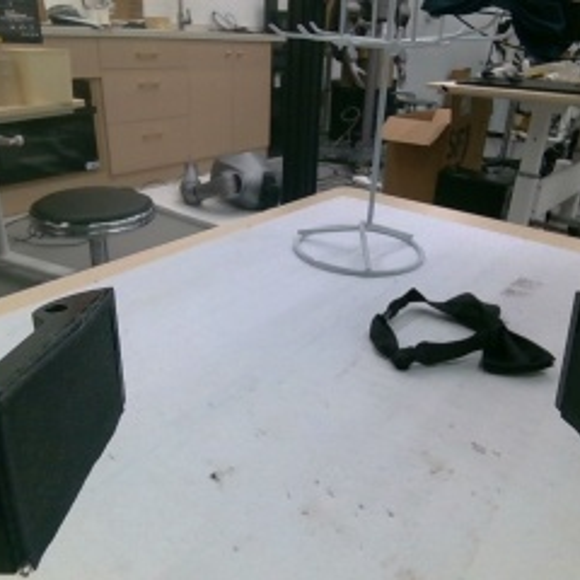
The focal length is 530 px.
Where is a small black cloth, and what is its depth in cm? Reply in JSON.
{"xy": [513, 356], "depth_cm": 35.9}
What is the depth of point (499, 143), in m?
4.212
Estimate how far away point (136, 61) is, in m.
2.793
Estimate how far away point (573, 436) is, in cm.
30.3
